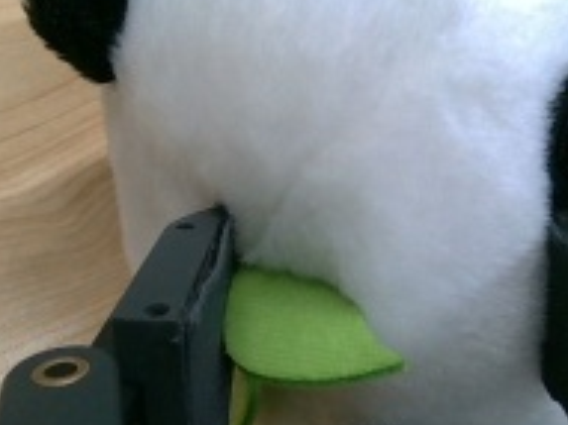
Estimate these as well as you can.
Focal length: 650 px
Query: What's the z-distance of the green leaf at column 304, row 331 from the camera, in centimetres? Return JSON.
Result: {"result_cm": 8.4}
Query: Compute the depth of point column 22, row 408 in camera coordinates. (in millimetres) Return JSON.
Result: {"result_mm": 62}
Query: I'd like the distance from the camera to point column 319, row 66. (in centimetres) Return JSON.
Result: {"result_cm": 8.4}
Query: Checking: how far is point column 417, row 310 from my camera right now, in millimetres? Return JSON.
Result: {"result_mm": 82}
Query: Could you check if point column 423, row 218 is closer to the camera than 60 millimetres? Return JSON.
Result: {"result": false}
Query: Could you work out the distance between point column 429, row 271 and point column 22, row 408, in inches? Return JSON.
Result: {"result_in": 1.9}
